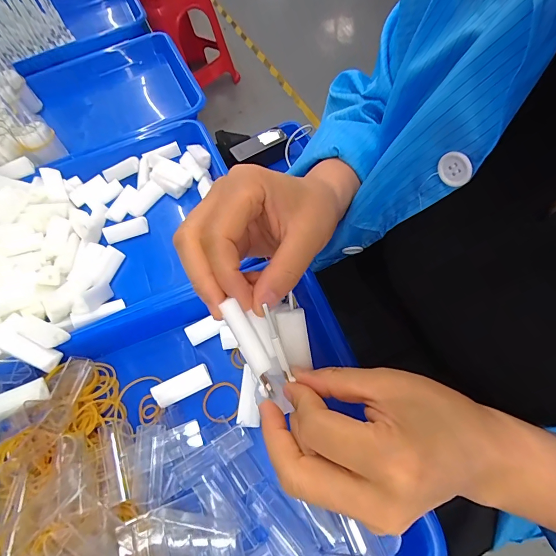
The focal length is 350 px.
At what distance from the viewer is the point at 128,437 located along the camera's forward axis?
27.5 centimetres

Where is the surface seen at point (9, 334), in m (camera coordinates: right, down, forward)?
(-0.226, 0.047, 0.293)

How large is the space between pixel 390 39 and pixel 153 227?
0.290 m

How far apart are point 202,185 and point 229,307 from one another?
25.9 cm

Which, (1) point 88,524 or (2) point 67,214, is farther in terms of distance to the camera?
(2) point 67,214

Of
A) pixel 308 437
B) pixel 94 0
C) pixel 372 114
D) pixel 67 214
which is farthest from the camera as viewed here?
pixel 94 0

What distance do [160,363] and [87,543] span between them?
0.127 meters

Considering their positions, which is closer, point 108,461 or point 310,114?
point 108,461

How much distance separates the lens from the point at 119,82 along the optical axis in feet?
1.903

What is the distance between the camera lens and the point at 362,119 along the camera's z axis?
0.304 m

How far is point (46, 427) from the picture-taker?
0.272m

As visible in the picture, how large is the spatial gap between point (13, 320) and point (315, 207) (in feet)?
0.925

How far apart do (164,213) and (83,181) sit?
0.121m

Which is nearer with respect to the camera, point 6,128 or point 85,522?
point 85,522

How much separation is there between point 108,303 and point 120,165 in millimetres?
186

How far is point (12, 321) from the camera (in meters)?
0.304

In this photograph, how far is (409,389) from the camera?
0.594ft

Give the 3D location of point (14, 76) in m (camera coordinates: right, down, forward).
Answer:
(-0.383, -0.294, 0.508)

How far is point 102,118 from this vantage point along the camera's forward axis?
0.532m

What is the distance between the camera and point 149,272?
363mm

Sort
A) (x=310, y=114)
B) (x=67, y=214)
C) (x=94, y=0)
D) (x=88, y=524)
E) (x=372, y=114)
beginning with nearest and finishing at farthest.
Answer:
(x=88, y=524)
(x=372, y=114)
(x=67, y=214)
(x=94, y=0)
(x=310, y=114)

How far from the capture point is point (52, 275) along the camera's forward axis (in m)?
0.347

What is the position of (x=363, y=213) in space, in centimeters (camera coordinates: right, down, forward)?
(6.5, -4.9, 26.5)
